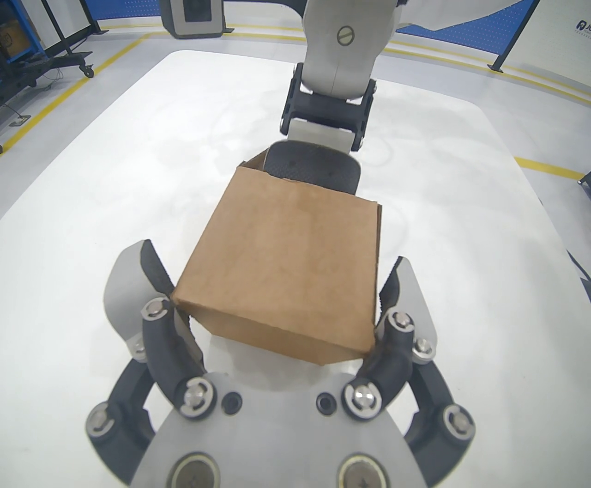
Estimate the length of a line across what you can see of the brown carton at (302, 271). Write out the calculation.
Real size ≈ 8.2 cm
Edge pixels: (205, 228), (375, 304)
Size in the image = √((375 − 205)² + (304 − 228)²) = 186 px
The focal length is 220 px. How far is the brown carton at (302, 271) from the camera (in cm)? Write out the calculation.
Distance from the camera = focal length × real size ÷ size in the image = 220 × 8.2 ÷ 186 = 9.7 cm
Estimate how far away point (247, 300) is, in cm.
8.5
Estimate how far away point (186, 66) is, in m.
0.363
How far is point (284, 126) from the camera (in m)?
0.128
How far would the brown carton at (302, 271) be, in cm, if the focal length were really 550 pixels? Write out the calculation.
Distance from the camera = focal length × real size ÷ size in the image = 550 × 8.2 ÷ 186 = 24.2 cm
